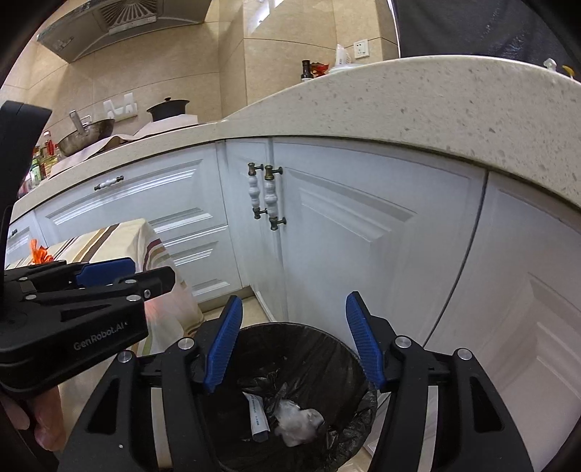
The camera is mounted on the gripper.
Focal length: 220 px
Seen from the camera, the white paper strip seen at <257, 413> lies at a depth of 28.5cm.
Of the trash bin seen at <327, 337> and the surface at <445, 230>, the one farther from the camera is the trash bin seen at <327, 337>.
In camera coordinates, the crumpled white wad seen at <297, 423> has a depth of 26.6cm.
Along the camera's viewing axis, the surface at <303, 121> is 21.0cm out.
Straight-line distance, the crumpled white wad seen at <297, 423> to the surface at <219, 283>: 73.0cm.
The surface at <333, 139> sits 21.9cm from the camera.
Looking through the camera, the surface at <277, 392> is about 34.4cm away.
